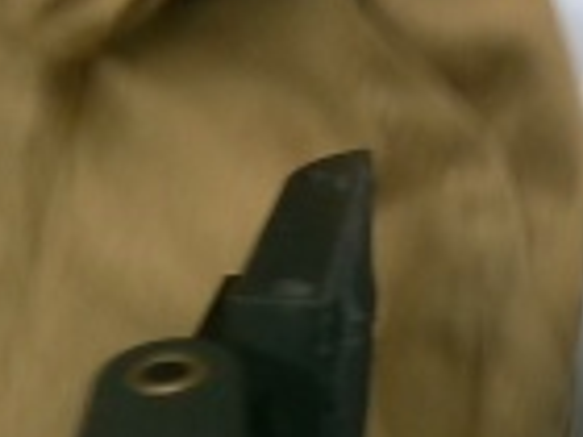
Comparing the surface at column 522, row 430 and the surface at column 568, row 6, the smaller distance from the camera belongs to the surface at column 522, row 430.
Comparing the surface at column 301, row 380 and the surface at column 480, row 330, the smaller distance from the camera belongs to the surface at column 301, row 380.
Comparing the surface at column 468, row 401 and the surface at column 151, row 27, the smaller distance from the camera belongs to the surface at column 468, row 401.
